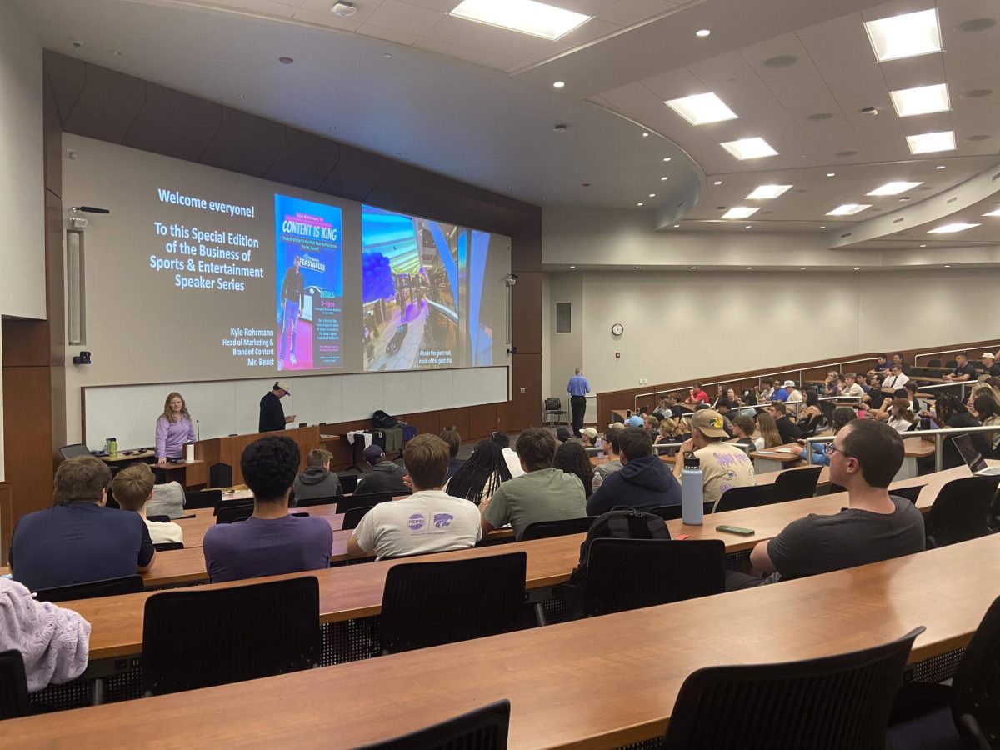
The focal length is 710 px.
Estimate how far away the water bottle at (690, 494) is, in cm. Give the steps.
Endpoints: (691, 453), (693, 526)
Actual span: about 33.0 cm
Span in pixels = sqrt((693 - 691)^2 + (526 - 453)^2) = 73 px
Depth = focal length * actual span / span in pixels = 710 * 33.0 / 73 = 321.0 cm
